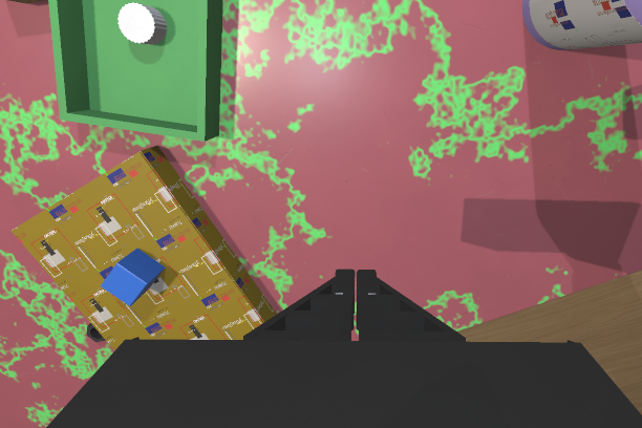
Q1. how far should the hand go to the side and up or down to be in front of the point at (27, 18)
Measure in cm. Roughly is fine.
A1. 26 left; 13 up

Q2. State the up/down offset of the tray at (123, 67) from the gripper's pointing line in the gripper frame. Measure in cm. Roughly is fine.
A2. 9 up

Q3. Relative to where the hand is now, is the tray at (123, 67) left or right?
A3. left

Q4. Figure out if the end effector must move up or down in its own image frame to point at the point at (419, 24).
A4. up

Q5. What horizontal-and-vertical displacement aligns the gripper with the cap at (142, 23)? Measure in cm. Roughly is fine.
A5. 15 left; 12 up

